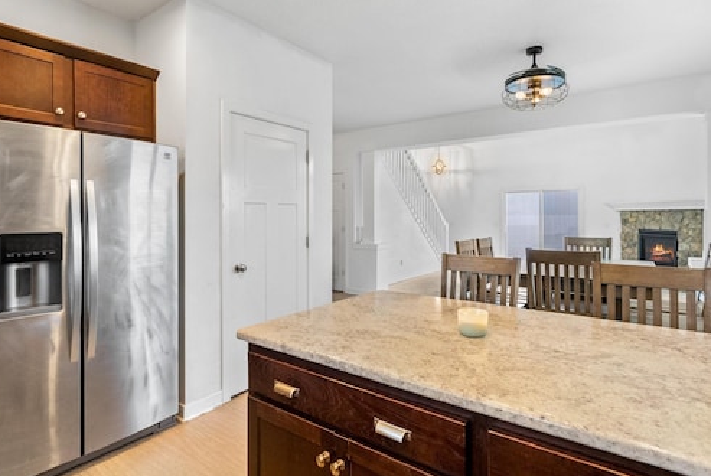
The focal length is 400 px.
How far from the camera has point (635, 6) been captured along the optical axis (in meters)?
2.62

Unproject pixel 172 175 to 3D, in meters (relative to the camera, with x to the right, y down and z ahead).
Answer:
(-1.11, -0.39, 2.45)

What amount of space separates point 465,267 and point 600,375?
50.8 inches

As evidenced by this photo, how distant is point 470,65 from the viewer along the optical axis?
3.71 metres

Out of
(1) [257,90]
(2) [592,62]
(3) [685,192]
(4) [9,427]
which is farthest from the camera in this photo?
(3) [685,192]

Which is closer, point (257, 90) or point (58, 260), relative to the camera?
point (58, 260)

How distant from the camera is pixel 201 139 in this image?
105 inches

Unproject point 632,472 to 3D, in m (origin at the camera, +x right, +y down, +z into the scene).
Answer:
(0.50, 0.42, 0.71)

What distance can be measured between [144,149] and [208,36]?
3.13ft

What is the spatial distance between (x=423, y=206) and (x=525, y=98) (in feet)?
15.6

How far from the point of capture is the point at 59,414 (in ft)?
6.80

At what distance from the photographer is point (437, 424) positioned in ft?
3.10

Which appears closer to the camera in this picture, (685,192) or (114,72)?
(114,72)

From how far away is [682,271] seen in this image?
1.63 m

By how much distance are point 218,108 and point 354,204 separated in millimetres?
3840

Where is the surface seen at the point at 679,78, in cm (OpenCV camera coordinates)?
(335, -165, 391)

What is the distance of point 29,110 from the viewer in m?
2.22

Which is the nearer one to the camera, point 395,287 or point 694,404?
point 694,404

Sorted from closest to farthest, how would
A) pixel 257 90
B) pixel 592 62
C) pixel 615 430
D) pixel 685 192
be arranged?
pixel 615 430 < pixel 257 90 < pixel 592 62 < pixel 685 192

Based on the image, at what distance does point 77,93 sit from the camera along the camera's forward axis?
7.80ft

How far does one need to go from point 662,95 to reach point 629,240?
3290 mm

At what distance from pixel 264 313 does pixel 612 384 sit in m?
2.57

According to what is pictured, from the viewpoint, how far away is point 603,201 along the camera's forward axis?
6836mm
